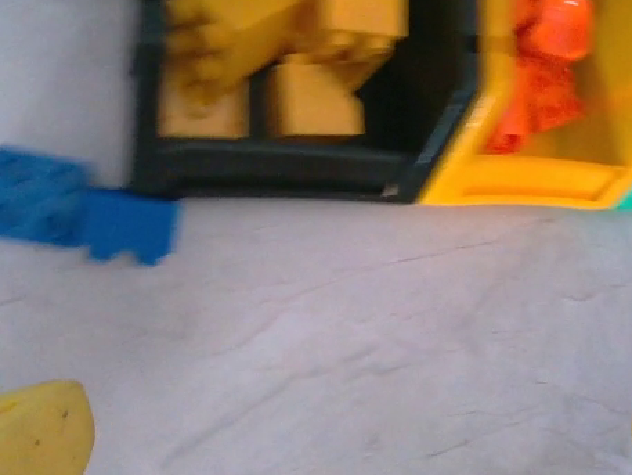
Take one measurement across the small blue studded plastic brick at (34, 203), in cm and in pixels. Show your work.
Physical size ≈ 3.0 cm
Edges: (27, 239), (45, 155)
Apparent size = √((45 − 27)² + (239 − 155)²) = 86 px
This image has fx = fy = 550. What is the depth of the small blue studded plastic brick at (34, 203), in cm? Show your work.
Distance = focal length × physical size ÷ apparent size = 550 × 3.0 ÷ 86 = 19.2 cm
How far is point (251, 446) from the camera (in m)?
0.233
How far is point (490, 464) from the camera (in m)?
0.286
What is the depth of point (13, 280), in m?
0.200
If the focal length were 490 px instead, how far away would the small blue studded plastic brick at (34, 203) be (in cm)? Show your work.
Distance = focal length × physical size ÷ apparent size = 490 × 3.0 ÷ 86 = 17.1 cm
